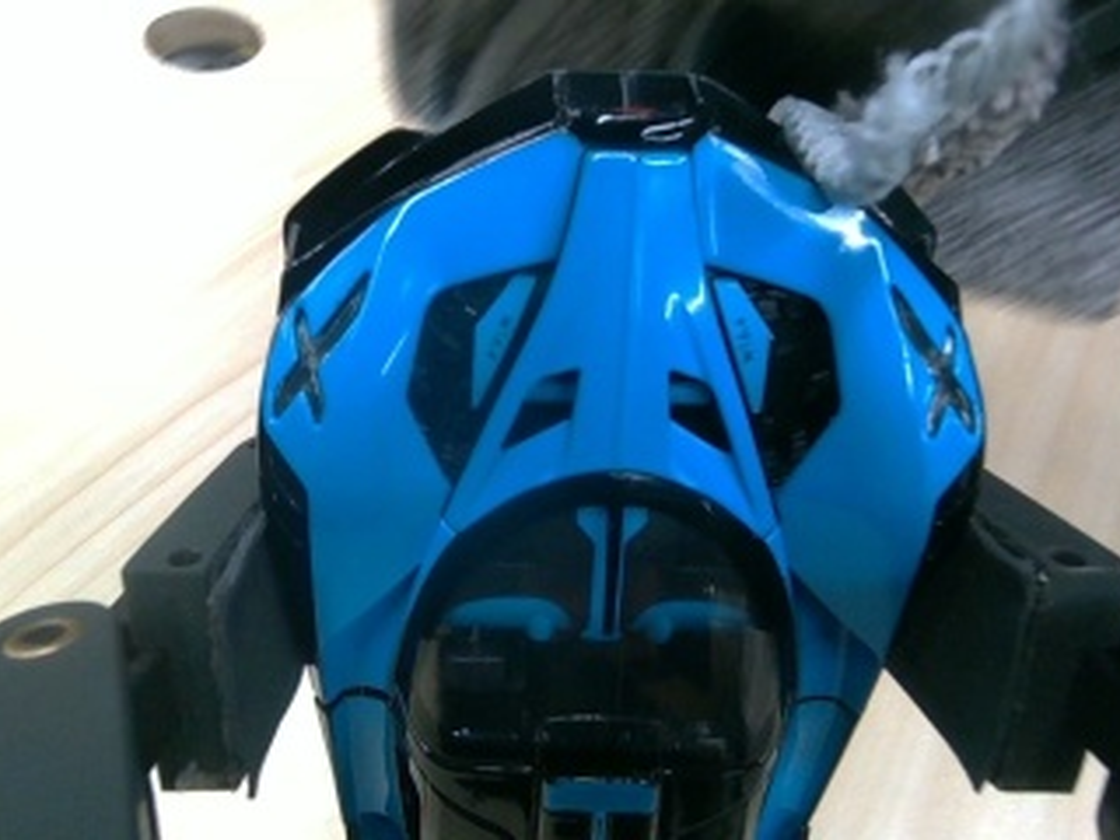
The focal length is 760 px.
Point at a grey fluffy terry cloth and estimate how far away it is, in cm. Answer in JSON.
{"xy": [1044, 211], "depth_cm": 12.4}
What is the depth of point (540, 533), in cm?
6.8
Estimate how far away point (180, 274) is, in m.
0.259
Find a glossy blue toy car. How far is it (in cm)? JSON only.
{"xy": [624, 393], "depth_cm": 6.5}
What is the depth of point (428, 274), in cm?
6.5
